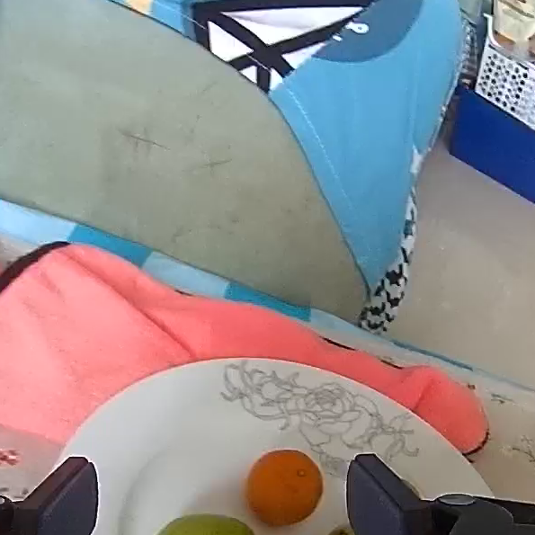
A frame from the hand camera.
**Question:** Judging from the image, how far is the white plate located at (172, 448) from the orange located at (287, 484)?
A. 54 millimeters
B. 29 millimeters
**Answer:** A. 54 millimeters

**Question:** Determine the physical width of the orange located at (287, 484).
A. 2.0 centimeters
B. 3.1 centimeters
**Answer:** B. 3.1 centimeters

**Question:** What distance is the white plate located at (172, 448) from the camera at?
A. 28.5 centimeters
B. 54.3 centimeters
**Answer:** A. 28.5 centimeters

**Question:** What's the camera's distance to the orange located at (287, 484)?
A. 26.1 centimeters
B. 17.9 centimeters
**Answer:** A. 26.1 centimeters

